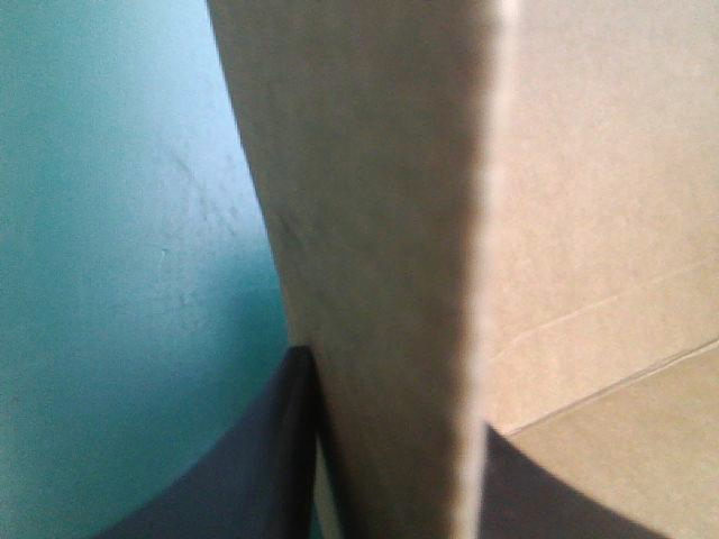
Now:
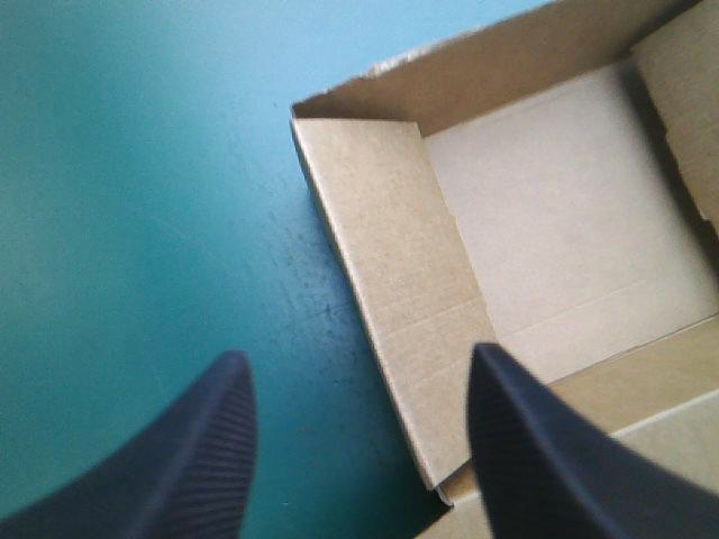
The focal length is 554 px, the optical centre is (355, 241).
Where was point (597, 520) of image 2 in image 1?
on the gripper
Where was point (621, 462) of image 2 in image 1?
on the gripper
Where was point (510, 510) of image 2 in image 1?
on the gripper
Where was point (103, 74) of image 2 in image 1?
out of view
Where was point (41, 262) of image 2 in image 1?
out of view
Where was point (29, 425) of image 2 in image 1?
out of view
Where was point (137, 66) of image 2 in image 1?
out of view
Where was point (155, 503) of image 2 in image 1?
on the gripper
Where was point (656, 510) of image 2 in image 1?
on the gripper
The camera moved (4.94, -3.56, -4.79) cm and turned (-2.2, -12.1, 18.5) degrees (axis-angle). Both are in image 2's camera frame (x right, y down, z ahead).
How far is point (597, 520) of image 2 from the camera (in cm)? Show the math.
Same point in image 1: it moves with the camera, so can't triangulate
Depth ≈ 6.0 cm
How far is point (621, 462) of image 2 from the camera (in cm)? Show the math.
Same point in image 1: it moves with the camera, so can't triangulate
Depth ≈ 7.4 cm
